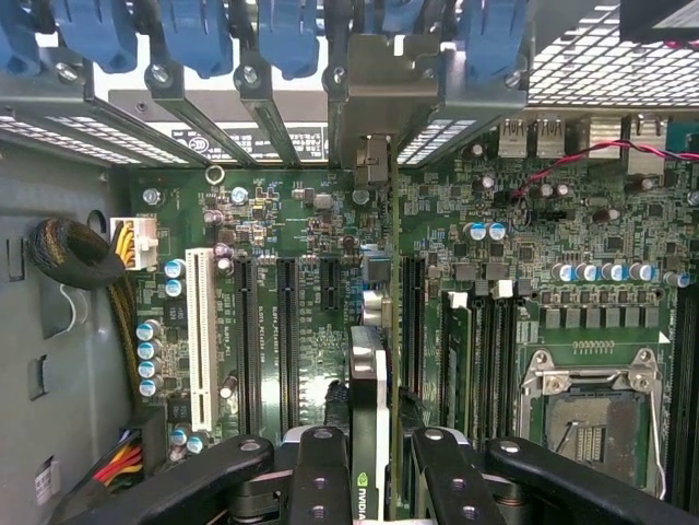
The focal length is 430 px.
Along the camera's viewing axis, the green motherboard located at (307, 219) is 21.0 cm out.
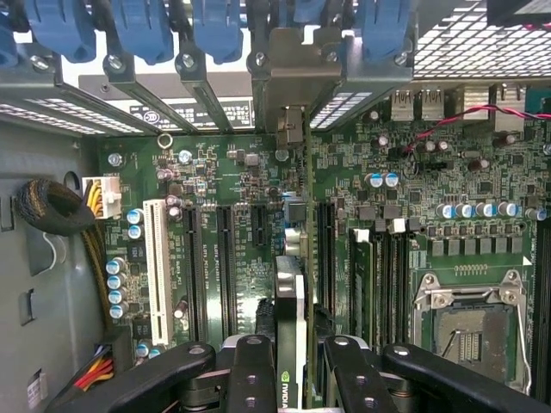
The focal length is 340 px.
Along the camera's viewing axis, the point at (206, 317) is 21.3 cm out.
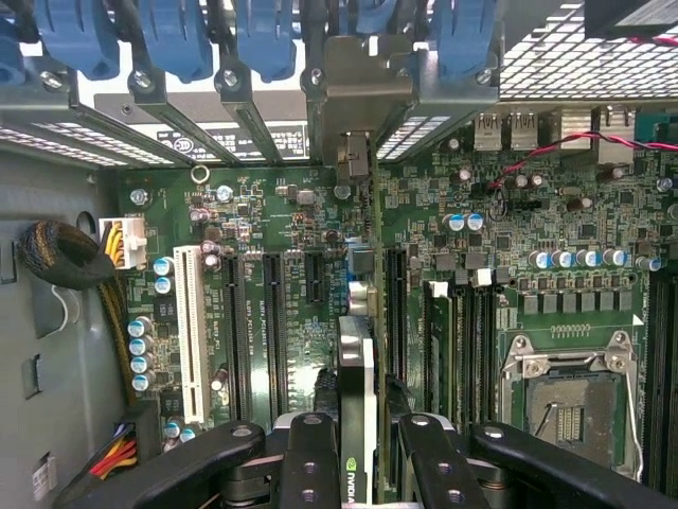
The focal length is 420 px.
Along the camera's viewing axis, the green motherboard located at (275, 212) is 21.0 cm out.
